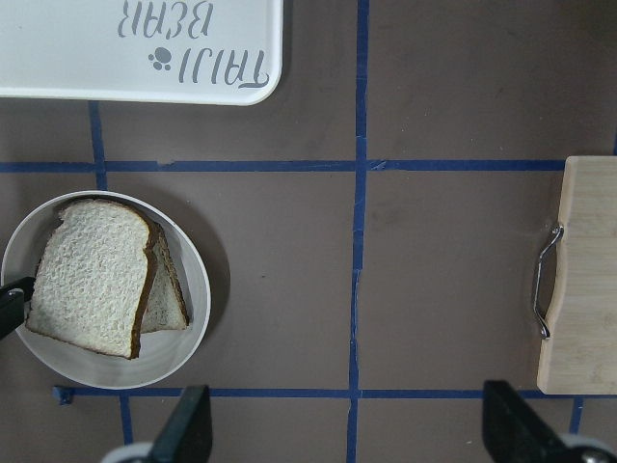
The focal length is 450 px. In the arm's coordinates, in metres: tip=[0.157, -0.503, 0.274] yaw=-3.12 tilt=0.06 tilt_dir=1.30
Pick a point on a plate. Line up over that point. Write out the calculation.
Plate: at (166, 351)
Going straight down, the gripper lands at: (328, 242)
Offset right in the picture ~ -0.164 m
Offset up in the picture ~ -0.108 m
Picture right, in the arm's axes = (cos(yaw), sin(yaw)) = (cos(-3.12), sin(-3.12)) = (-1.000, -0.022)
Picture up, in the arm's axes = (-sin(yaw), cos(yaw)) = (0.022, -1.000)
Move = offset right * picture right + offset up * picture up = -0.164 * (-1.000, -0.022) + (-0.108) * (0.022, -1.000) = (0.162, 0.112) m
Goal = tip + move = (0.157, -0.503) + (0.162, 0.112) = (0.319, -0.391) m
Length of the move = sqrt(0.162**2 + 0.112**2) = 0.197 m
Already lined up (within 0.02 m)? 0.197 >= 0.02, so no
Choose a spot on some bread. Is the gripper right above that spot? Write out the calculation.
Bread: at (106, 258)
Going straight down, the gripper lands at: (328, 242)
Offset right in the picture ~ -0.200 m
Offset up in the picture ~ -0.004 m
Picture right, in the arm's axes = (cos(yaw), sin(yaw)) = (cos(-3.12), sin(-3.12)) = (-1.000, -0.022)
Picture up, in the arm's axes = (-sin(yaw), cos(yaw)) = (0.022, -1.000)
Move = offset right * picture right + offset up * picture up = -0.200 * (-1.000, -0.022) + (-0.004) * (0.022, -1.000) = (0.200, 0.008) m
Goal = tip + move = (0.157, -0.503) + (0.200, 0.008) = (0.357, -0.495) m
Length of the move = sqrt(0.200**2 + 0.008**2) = 0.200 m
Lined up (within 0.02 m)? 0.200 >= 0.02, so no
